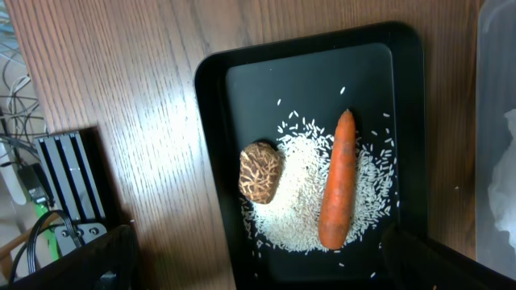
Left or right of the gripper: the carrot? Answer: right
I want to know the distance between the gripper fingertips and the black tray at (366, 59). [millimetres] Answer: ~206 mm
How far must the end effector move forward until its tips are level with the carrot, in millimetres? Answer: ~131 mm
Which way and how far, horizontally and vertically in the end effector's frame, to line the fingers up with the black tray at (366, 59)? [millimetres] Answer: 97 mm right, 39 mm up
